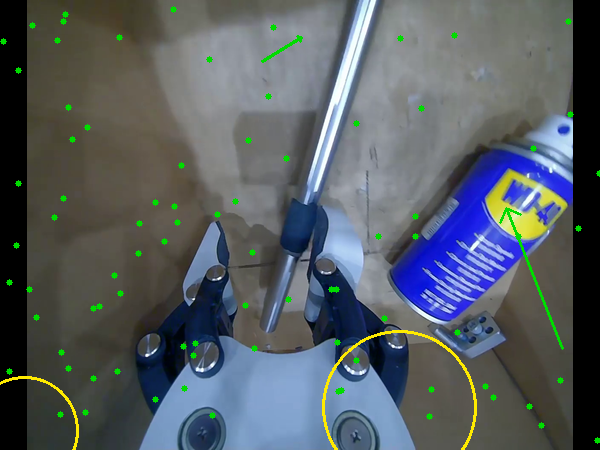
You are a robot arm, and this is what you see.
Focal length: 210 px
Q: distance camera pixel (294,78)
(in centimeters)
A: About 11.2 cm from the camera.
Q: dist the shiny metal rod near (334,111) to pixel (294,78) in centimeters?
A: It's about 2.9 cm.
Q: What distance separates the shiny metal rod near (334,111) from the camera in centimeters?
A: 11.3 cm, roughly.
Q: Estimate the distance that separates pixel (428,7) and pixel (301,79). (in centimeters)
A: It comes to 7.5 cm.
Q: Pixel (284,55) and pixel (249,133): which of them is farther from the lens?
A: Pixel (249,133), it's more distant.
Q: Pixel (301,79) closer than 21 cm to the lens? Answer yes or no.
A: Yes
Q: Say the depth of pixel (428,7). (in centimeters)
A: Pixel (428,7) sits about 9.2 cm away.
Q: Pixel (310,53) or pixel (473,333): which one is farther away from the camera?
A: pixel (473,333)
